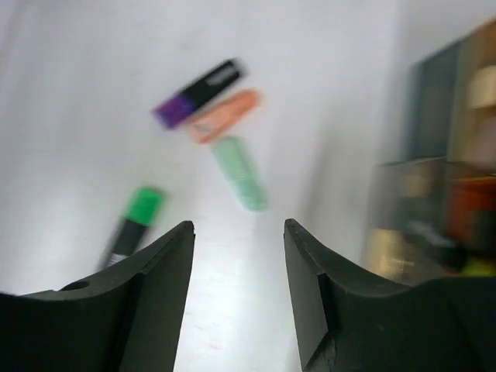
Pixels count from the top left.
The segment joining the purple-capped highlighter at pixel (x=195, y=96) and the green cap at pixel (x=143, y=208) has a length of 12.6 cm.
Seen from the camera, the orange tube lies at a depth of 31.7 cm.
The picture puts the purple-capped highlighter at a depth of 31.7 cm.
The real width of the green cap at pixel (x=143, y=208) is roughly 2.7 cm.
From where the picture was taken, the green cap at pixel (x=143, y=208) is about 29.6 cm away.
The orange tube is approximately 2.7 cm in width.
